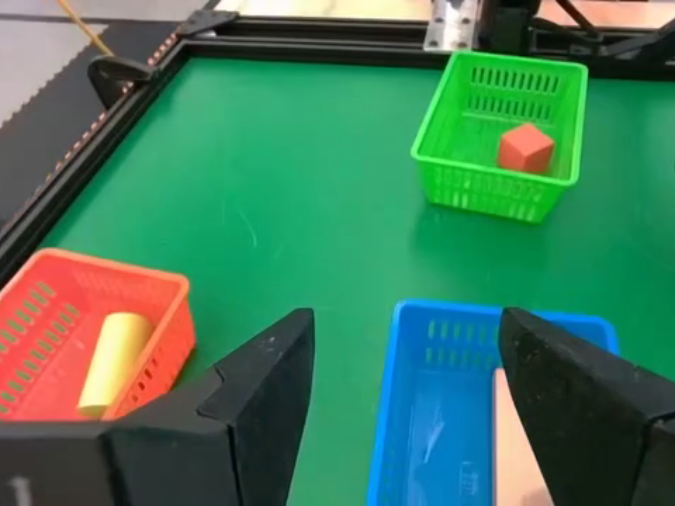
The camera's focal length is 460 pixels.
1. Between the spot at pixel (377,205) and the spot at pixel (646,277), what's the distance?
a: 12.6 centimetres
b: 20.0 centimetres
b
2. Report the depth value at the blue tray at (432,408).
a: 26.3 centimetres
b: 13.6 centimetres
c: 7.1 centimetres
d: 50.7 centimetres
a
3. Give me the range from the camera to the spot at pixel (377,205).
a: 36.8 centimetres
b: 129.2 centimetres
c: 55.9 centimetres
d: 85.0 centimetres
a
